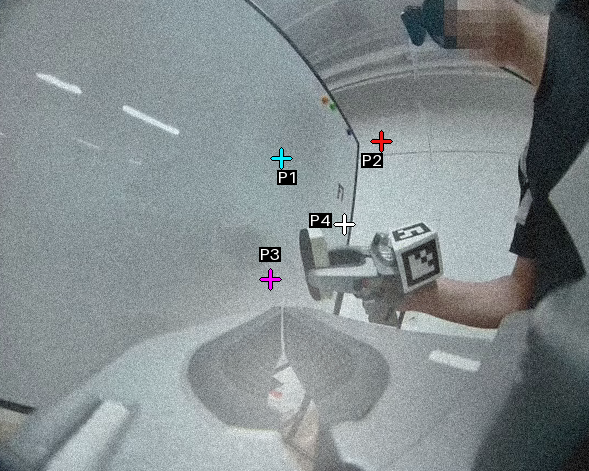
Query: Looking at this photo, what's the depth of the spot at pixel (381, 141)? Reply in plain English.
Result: The spot at pixel (381, 141) sits 132.1 cm from the camera.
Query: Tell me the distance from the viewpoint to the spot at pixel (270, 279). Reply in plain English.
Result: The estimated depth of the spot at pixel (270, 279) from the camera is 32.7 cm.
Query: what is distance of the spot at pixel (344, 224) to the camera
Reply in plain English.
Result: The depth of the spot at pixel (344, 224) is 61.2 cm.
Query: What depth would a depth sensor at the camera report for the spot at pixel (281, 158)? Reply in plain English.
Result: In camera coordinates, the spot at pixel (281, 158) has a depth of 32.2 cm.
